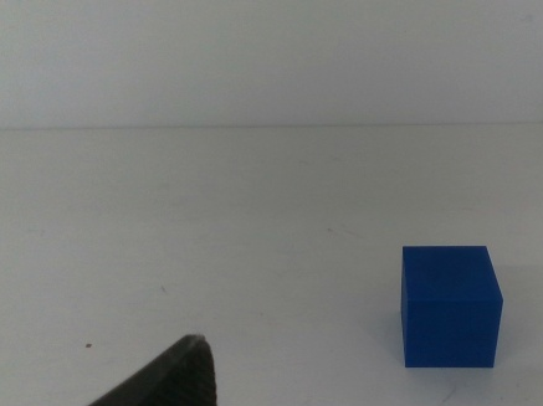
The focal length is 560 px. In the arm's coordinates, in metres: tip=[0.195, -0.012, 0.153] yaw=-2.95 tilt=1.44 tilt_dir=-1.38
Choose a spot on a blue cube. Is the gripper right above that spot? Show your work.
Blue cube: at (452, 306)
Going straight down, the gripper lands: below the picture
Offset right in the picture ≈ 0.044 m
Offset up in the picture ≈ 0.153 m
Picture right, in the arm's axes = (cos(yaw), sin(yaw)) = (cos(-2.95), sin(-2.95)) = (-0.982, -0.190)
Picture up, in the arm's axes = (-sin(yaw), cos(yaw)) = (0.190, -0.982)
Move = offset right * picture right + offset up * picture up = 0.044 * (-0.982, -0.190) + 0.153 * (0.190, -0.982) = (-0.014, -0.159) m
New position = tip + move = (0.195, -0.012) + (-0.014, -0.159) = (0.181, -0.171) m
Length of the move = sqrt((-0.014)^2 + (-0.159)^2) = 0.160 m
Lined up (within 0.02 m)? 0.160 >= 0.02, so no
